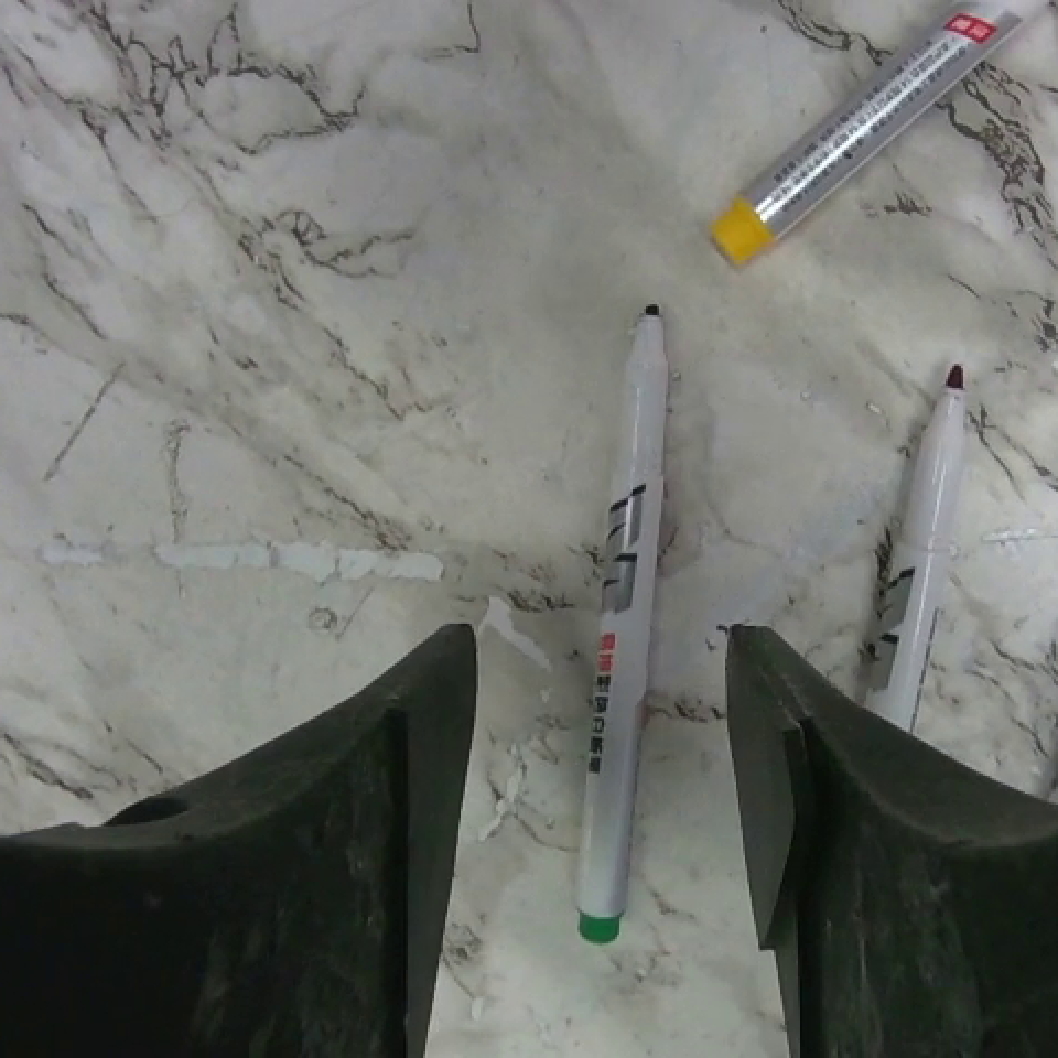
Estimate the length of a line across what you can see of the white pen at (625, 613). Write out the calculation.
Actual size ≈ 12.9 cm
Opposite edges: (598, 942), (652, 305)
Apparent size = √((652 − 598)² + (942 − 305)²) = 639 px
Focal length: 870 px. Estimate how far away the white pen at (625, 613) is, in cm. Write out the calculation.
Depth = focal length × actual size / apparent size = 870 × 12.9 / 639 = 17.6 cm
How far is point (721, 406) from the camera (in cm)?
16.5
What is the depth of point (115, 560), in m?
0.18
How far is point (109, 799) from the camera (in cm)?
19.8
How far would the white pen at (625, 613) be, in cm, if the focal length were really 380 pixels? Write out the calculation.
Depth = focal length × actual size / apparent size = 380 × 12.9 / 639 = 7.7 cm
